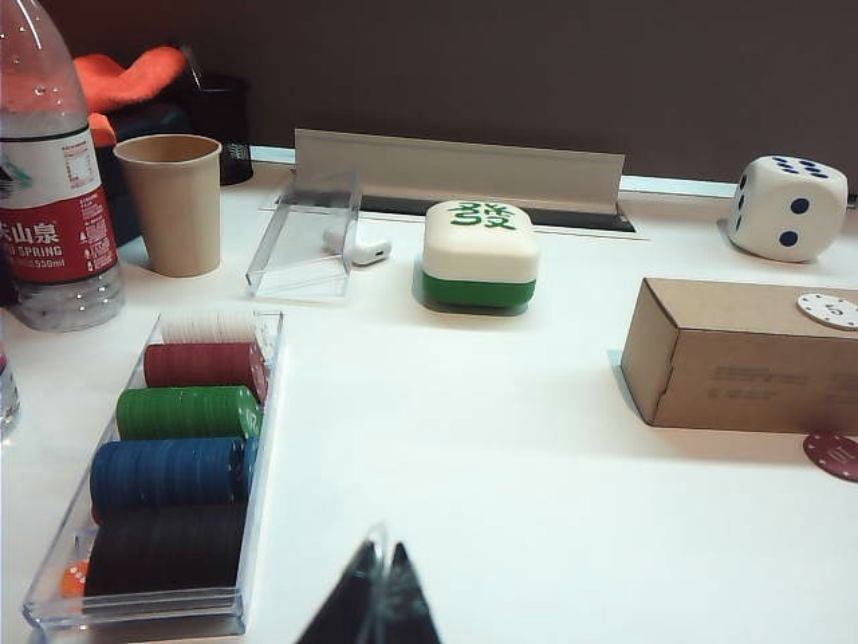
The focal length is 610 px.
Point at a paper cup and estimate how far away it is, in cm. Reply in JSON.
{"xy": [170, 171], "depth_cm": 42.8}
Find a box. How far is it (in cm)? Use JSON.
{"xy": [719, 354], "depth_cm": 33.6}
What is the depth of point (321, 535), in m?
0.277
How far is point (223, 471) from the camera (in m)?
0.255
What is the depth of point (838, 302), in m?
0.363
